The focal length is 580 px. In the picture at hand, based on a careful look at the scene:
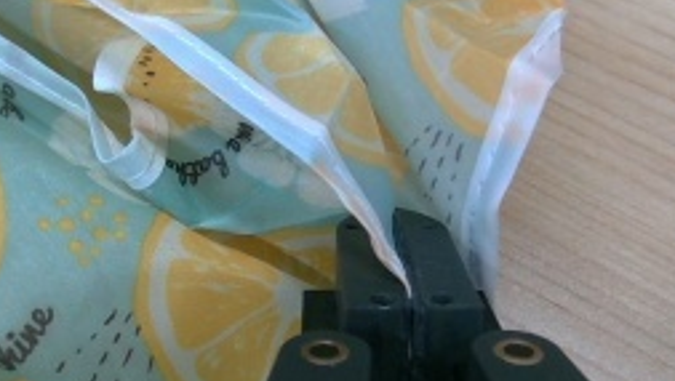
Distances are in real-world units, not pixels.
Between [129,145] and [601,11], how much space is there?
0.116 metres

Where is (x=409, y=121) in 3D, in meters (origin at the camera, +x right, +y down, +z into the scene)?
(0.014, -0.013, 0.112)

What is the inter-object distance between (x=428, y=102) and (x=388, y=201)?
0.022 metres

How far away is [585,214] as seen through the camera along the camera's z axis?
0.123 m

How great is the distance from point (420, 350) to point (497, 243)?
39mm

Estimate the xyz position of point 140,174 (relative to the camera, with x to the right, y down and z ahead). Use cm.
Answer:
(-3.7, -0.3, 10.9)

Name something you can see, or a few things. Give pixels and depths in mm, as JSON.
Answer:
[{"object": "white-taped hem", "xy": [358, 187], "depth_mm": 97}]

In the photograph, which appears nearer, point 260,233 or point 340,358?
point 340,358

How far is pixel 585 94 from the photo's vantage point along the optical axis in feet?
0.444

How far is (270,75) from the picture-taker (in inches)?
4.32

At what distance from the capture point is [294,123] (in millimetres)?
97

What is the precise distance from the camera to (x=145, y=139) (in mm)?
109

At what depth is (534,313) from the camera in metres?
0.115

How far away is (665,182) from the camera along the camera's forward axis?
125 millimetres

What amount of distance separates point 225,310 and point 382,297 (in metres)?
0.030

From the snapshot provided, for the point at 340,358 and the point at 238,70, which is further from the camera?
the point at 238,70

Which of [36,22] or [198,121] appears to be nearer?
[198,121]

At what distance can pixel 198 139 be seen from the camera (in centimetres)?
11.0
